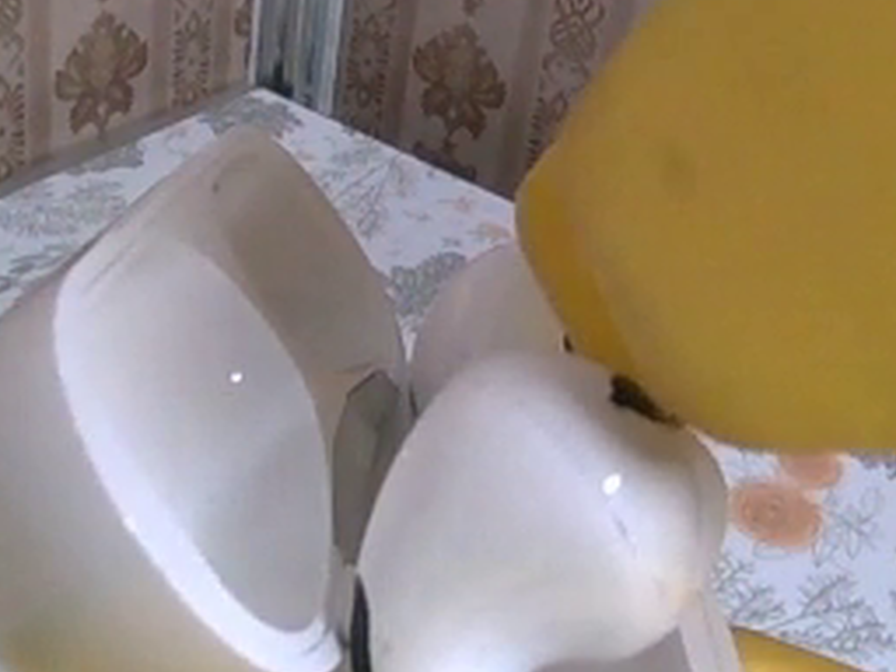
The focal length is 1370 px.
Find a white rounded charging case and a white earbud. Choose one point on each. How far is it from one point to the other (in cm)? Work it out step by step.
White rounded charging case: pixel (173, 432), depth: about 5.9 cm
White earbud: pixel (547, 526), depth: about 5.6 cm
Offset in the image plane: about 1.7 cm
Depth offset = 5.9 - 5.6 = 0.3 cm
Distance = sqrt(offset in the image plane^2 + depth offset^2) = sqrt(1.7^2 + 0.3^2) = 1.7 cm
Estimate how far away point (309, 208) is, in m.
0.089
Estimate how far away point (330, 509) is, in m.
0.067
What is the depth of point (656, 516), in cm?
5.7
